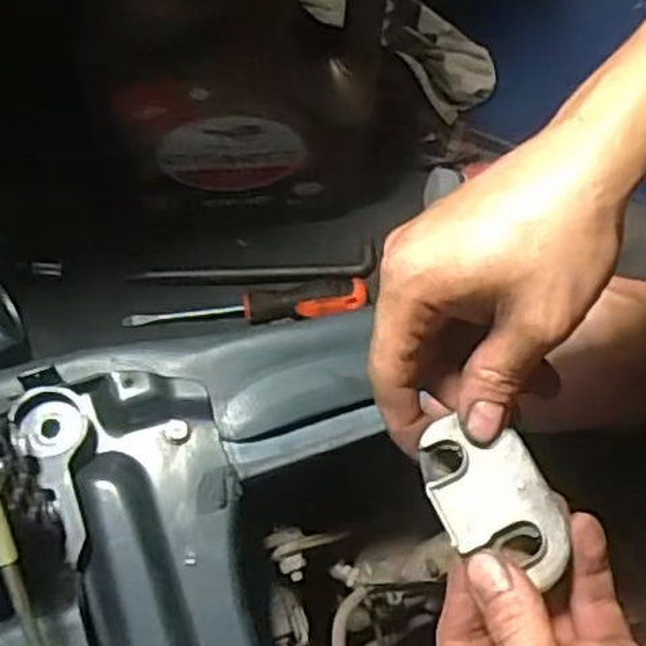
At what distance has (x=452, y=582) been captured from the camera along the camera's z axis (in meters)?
0.327

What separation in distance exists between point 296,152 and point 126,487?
30.0cm

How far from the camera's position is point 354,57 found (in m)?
0.594

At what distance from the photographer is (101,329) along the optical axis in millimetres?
673

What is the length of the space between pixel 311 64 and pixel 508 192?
1.002 feet

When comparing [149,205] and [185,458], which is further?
[149,205]

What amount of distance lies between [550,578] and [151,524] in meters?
0.204

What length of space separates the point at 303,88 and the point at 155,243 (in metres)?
0.199

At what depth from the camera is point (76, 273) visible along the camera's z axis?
67.4 cm

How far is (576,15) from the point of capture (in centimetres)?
70.3

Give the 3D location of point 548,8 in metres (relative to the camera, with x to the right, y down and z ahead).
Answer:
(0.188, -0.262, 0.699)

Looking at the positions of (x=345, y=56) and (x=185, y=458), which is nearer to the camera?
(x=185, y=458)

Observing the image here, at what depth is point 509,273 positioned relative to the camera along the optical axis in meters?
0.296

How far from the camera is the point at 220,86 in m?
0.539

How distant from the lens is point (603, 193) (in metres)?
0.290

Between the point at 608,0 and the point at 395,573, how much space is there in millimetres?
487

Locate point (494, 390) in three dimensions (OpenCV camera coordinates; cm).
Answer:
(6.6, 2.6, 32.4)

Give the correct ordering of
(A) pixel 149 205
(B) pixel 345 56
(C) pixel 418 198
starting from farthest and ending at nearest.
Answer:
(C) pixel 418 198 → (A) pixel 149 205 → (B) pixel 345 56

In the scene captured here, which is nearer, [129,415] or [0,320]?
[129,415]

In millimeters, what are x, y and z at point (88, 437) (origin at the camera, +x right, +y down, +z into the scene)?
(-120, 58, 431)

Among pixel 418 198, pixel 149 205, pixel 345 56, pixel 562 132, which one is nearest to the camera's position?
pixel 562 132

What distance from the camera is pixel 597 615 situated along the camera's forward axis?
325mm

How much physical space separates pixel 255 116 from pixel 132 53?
9.7cm
